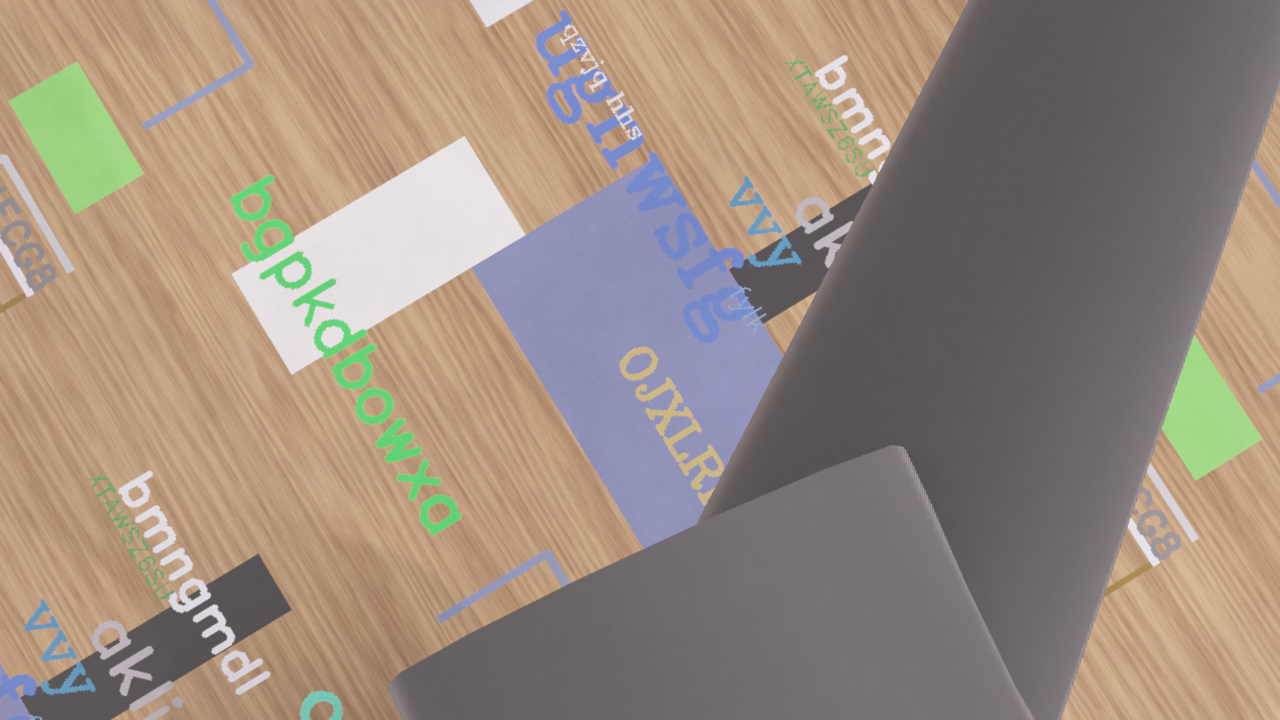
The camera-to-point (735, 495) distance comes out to 261 mm.
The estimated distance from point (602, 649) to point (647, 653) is 4 mm.
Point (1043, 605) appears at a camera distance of 252 mm.
